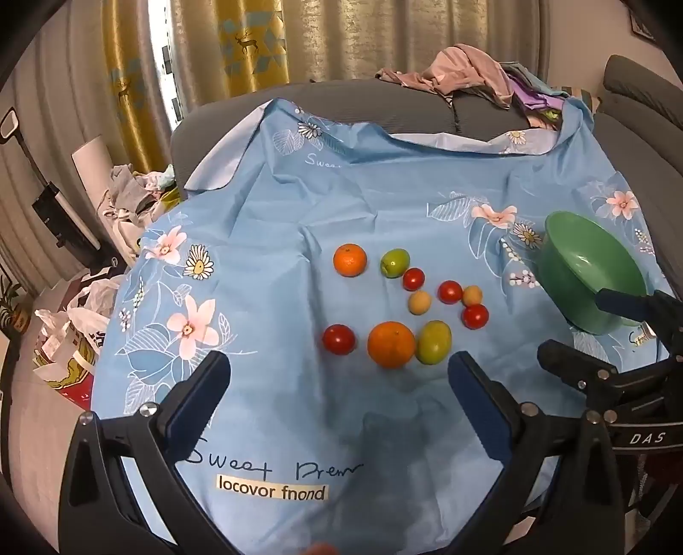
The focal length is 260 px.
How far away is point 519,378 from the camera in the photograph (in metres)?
0.202

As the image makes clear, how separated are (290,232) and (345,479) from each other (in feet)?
0.976

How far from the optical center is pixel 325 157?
0.570 m

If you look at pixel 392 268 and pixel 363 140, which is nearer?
pixel 392 268

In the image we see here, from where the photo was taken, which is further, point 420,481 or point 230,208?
point 230,208

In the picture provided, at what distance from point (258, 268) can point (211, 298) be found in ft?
0.245

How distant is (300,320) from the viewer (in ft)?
0.859

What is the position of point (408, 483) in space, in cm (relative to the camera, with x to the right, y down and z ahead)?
(5.2, 16.1, 15.6)

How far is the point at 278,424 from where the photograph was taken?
0.205m

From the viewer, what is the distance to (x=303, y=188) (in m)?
0.464

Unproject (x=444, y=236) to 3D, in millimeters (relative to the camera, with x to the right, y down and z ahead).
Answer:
(154, -65, 372)

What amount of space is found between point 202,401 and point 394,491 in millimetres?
168

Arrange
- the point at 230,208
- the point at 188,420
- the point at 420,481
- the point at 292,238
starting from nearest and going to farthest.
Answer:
1. the point at 188,420
2. the point at 420,481
3. the point at 292,238
4. the point at 230,208

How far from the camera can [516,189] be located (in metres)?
0.454

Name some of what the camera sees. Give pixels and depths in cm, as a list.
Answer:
- blue cloth (384, 205): 39.8 cm
- white strip (272, 493): 15.8 cm

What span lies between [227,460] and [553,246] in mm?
416

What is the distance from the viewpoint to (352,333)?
10.09 inches

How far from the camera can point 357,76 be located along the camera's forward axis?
2.656ft
